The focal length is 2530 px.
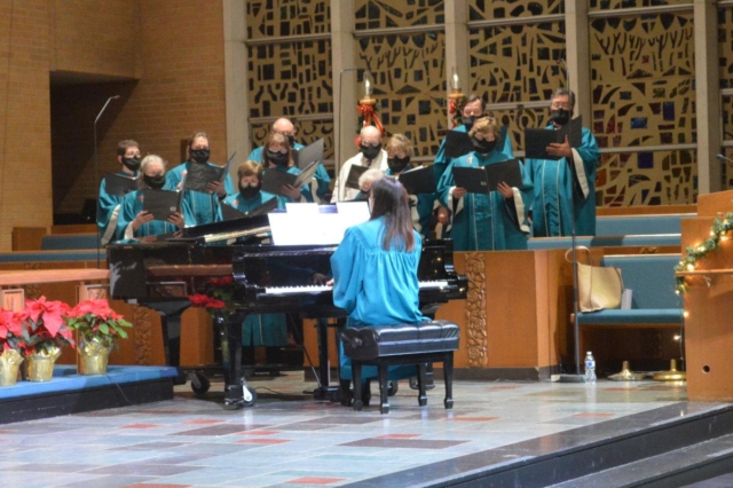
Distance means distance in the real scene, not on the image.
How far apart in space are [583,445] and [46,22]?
1811cm

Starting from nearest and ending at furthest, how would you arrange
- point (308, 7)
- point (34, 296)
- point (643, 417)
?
1. point (643, 417)
2. point (34, 296)
3. point (308, 7)

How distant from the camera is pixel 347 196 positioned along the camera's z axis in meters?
19.3

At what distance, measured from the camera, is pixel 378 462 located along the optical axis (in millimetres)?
10778

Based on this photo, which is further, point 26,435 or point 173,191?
point 173,191

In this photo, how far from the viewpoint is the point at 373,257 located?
1421cm

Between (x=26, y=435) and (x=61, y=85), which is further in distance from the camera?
(x=61, y=85)

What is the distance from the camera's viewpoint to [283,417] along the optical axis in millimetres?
14219

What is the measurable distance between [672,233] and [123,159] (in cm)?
444

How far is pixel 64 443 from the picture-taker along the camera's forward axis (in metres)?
12.6

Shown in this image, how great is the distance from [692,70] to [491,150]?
8.07m

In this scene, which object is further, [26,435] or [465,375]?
[465,375]

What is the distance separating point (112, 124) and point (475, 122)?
12.5 meters

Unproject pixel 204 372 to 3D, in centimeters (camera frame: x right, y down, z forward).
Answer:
(-112, 89, 1749)

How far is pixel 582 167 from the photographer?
1974cm

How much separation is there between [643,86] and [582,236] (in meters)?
8.40

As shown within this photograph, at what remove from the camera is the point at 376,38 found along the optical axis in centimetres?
2960

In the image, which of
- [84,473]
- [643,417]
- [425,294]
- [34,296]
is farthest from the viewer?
[34,296]

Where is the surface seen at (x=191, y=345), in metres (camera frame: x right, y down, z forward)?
(-1.32, 0.77, 19.13)

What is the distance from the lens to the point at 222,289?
14.8 metres

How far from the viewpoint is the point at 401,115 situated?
96.7ft

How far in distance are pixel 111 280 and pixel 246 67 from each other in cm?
1478

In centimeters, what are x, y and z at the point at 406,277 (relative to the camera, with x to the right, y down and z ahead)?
(22, 19, 1437)
